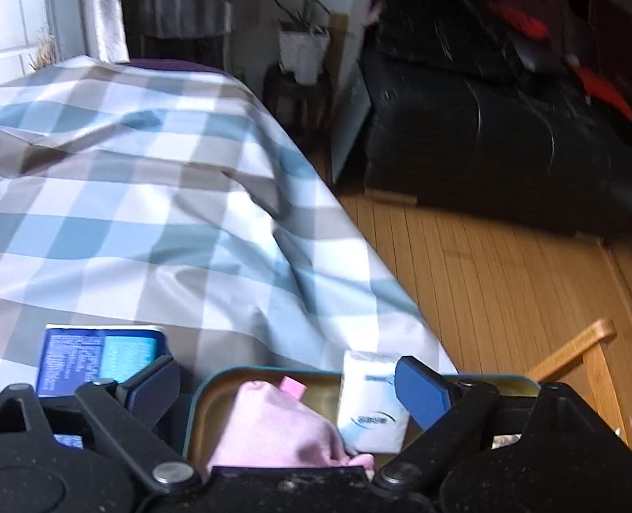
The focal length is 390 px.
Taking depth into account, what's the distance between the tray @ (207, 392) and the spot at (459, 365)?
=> 68.2cm
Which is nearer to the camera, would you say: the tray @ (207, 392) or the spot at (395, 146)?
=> The tray @ (207, 392)
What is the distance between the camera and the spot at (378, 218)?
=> 106.8cm
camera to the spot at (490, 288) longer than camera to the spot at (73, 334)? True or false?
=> True
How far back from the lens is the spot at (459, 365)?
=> 80.3cm
